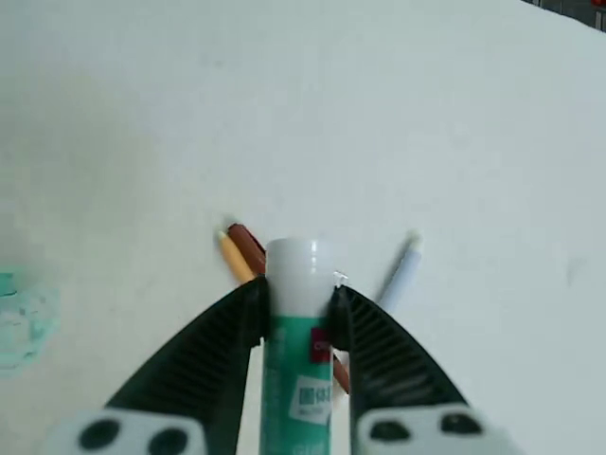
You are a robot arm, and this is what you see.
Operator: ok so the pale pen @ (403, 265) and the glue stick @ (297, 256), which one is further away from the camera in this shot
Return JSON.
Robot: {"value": "pale pen"}
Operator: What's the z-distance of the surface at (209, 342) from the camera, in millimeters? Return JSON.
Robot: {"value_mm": 102}
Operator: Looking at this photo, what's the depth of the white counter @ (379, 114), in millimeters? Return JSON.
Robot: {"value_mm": 347}
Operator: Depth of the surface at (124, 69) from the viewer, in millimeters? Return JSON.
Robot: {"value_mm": 301}
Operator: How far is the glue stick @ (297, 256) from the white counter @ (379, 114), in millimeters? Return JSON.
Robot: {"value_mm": 245}
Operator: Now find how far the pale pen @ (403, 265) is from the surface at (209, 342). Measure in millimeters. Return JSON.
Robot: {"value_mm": 252}
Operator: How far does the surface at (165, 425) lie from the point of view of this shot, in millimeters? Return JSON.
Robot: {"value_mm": 77}
